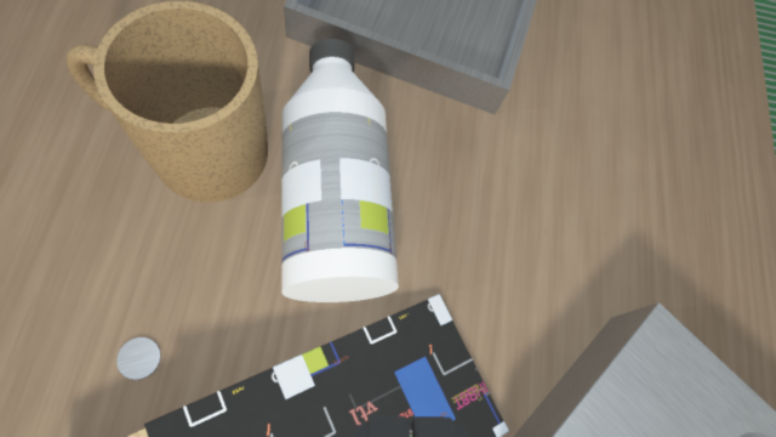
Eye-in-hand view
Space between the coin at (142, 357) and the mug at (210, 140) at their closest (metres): 0.089
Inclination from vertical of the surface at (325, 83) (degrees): 57
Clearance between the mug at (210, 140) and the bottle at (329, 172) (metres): 0.010
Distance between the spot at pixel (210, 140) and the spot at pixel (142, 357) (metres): 0.135
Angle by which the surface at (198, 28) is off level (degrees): 90
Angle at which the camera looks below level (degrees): 68
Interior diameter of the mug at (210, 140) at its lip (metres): 0.069
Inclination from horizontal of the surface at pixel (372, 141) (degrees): 39
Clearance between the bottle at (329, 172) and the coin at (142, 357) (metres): 0.080
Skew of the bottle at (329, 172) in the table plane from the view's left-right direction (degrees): 86
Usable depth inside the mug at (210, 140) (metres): 0.093
